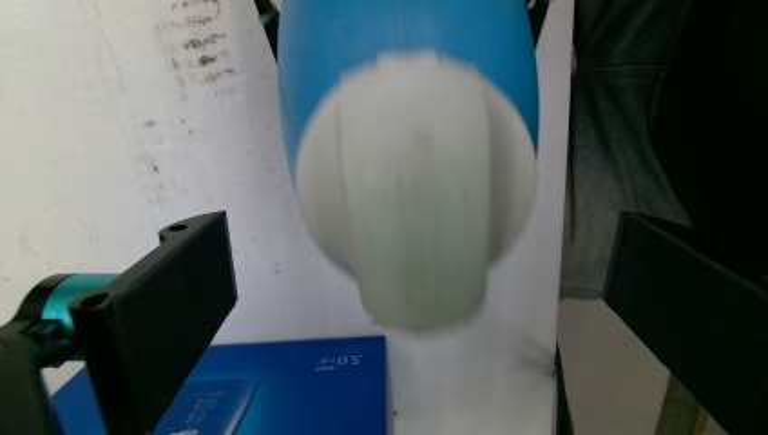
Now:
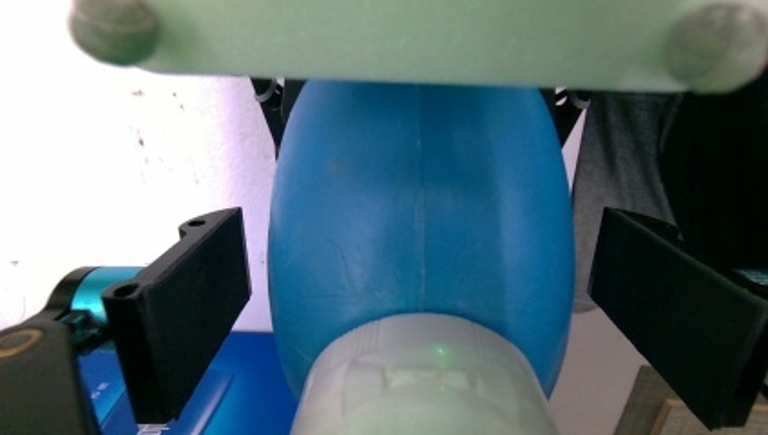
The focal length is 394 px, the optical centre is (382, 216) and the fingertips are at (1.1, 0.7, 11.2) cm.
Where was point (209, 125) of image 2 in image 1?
[216, 146]
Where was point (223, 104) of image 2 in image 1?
[229, 124]
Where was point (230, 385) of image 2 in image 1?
[256, 392]
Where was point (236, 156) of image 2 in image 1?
[244, 173]
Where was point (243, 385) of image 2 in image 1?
[268, 391]
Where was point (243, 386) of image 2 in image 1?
[268, 392]
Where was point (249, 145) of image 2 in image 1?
[255, 161]
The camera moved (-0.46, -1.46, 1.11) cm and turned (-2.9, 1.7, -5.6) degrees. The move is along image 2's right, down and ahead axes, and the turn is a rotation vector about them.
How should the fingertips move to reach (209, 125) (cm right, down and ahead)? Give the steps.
In image 1: (216, 146)
Lens distortion: small
Without the rotation = (216, 146) rotated by (2.9, -1.7, 5.6) degrees = (209, 107)
Shift in y = 107 − 125 = -18 px
Pixels from centre = 107 − 216 = -109 px
Depth = (focal length × move down − pixels from centre × move ahead) ÷ shift = (394 × (-1.46) − (-109) × 1.11) ÷ (-18) = (-575.24 − (-120.99)) ÷ (-18) = -454.25 ÷ (-18) = 25.2 cm
Right of the camera = (x − centre x) × depth ÷ focal length = (209 − 382) × 25.2 ÷ 394 = -11.1 cm
Down from the camera = (y − centre y) × depth ÷ focal length = (125 − 216) × 25.2 ÷ 394 = -5.8 cm
From the fingertips = (right, down, depth) − fingertips = (-11.1, -5.8, 25.2) − (1.1, 0.7, 11.2) = (-12.2, -6.5, 14.0) cm
Between the fingers? no
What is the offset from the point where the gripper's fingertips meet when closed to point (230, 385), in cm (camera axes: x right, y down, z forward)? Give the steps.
In image 1: (256, 392)
Lens distortion: small
Without the rotation = (256, 392) rotated by (2.9, -1.7, 5.6) degrees = (230, 357)
Shift in y = 357 − 385 = -28 px
Pixels from centre = 357 − 216 = 141 px
Depth = (focal length × move down − pixels from centre × move ahead) ÷ shift = (394 × (-1.46) − 141 × 1.11) ÷ (-28) = (-575.24 − 156.51) ÷ (-28) = -731.75 ÷ (-28) = 26.1 cm
Right of the camera = (x − centre x) × depth ÷ focal length = (230 − 382) × 26.1 ÷ 394 = -10.1 cm
Down from the camera = (y − centre y) × depth ÷ focal length = (385 − 216) × 26.1 ÷ 394 = 11.2 cm
From the fingertips = (right, down, depth) − fingertips = (-10.1, 11.2, 26.1) − (1.1, 0.7, 11.2) = (-11.2, 10.5, 14.9) cm
Between the fingers? no
